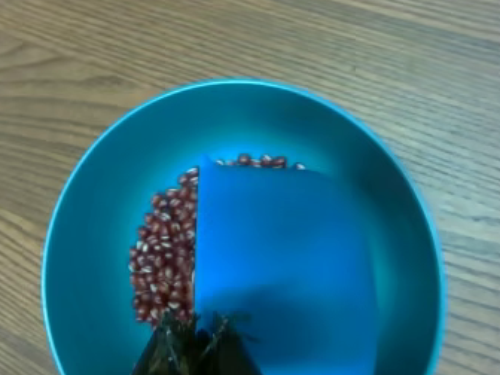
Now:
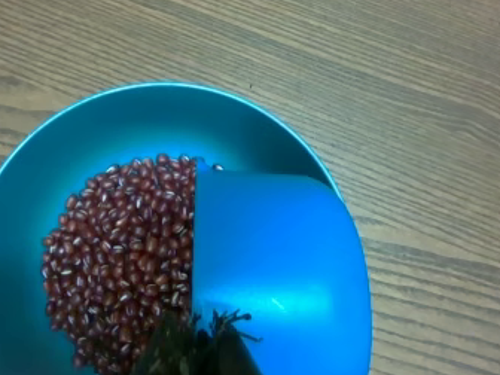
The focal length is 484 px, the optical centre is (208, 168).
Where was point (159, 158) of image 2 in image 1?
[241, 158]
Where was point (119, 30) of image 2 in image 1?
[214, 21]
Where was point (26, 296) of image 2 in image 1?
[111, 290]
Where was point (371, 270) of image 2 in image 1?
[493, 281]
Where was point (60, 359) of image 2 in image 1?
[142, 351]
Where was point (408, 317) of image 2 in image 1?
out of view
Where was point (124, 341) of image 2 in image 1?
hidden
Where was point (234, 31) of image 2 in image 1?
[335, 9]
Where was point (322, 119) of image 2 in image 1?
[439, 102]
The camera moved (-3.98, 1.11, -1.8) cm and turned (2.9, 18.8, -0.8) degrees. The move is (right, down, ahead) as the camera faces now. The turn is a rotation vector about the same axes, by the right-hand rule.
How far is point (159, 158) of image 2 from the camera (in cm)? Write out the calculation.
Match in image 1: (241, 158)
Lens distortion: small
With the camera's turn undone = (241, 158) rotated by (-2.9, -18.8, 0.8) degrees = (79, 182)
Disparity in x = 79 − 159 = -80 px
Pixels from centre = 79 − 208 = -129 px
Depth = (focal length × move right − pixels from centre × move ahead) ÷ disparity = (484 × (-3.98) − (-129) × (-1.8)) ÷ (-80) = (-1926.32 − 232.2) ÷ (-80) = -2158.52 ÷ (-80) = 27.0 cm
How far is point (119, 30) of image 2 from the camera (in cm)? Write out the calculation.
Match in image 1: (214, 21)
Lens distortion: small
With the camera's turn undone = (214, 21) rotated by (-2.9, -18.8, 0.8) degrees = (53, 40)
Disparity in x = 53 − 119 = -66 px
Pixels from centre = 53 − 208 = -155 px
Depth = (focal length × move right − pixels from centre × move ahead) ÷ disparity = (484 × (-3.98) − (-155) × (-1.8)) ÷ (-66) = (-1926.32 − 279) ÷ (-66) = -2205.32 ÷ (-66) = 33.4 cm
